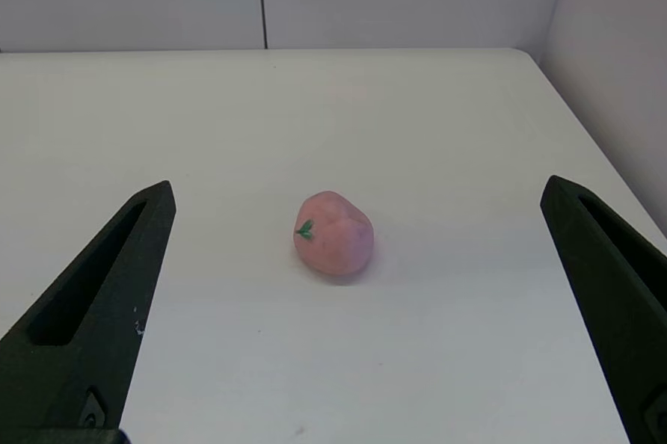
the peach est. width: 5.6 centimetres
